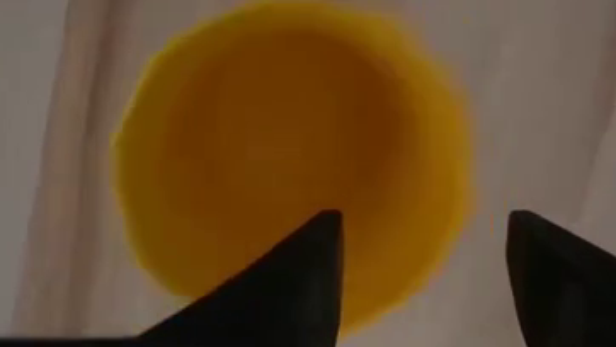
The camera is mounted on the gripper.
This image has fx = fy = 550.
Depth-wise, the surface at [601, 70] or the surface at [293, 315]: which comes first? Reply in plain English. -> Between the surface at [601, 70] and the surface at [293, 315], the one closer to the camera is the surface at [293, 315].
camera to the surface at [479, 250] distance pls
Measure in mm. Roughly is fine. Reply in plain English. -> Relative to the camera, the surface at [479, 250] sits at a depth of 243 millimeters.
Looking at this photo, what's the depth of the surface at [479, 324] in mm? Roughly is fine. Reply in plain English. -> The estimated depth of the surface at [479, 324] from the camera is 251 millimeters.
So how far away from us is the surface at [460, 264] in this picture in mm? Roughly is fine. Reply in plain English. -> The surface at [460, 264] appears at a camera distance of 244 millimeters.
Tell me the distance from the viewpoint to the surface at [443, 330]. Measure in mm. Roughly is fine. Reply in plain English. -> The distance between the lens and the surface at [443, 330] is 251 millimeters.
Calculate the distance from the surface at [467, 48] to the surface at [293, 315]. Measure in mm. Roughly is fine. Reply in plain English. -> A straight line from the surface at [467, 48] to the surface at [293, 315] would be 181 millimeters long.
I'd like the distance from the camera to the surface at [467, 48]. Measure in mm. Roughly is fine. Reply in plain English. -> The distance between the lens and the surface at [467, 48] is 222 millimeters.
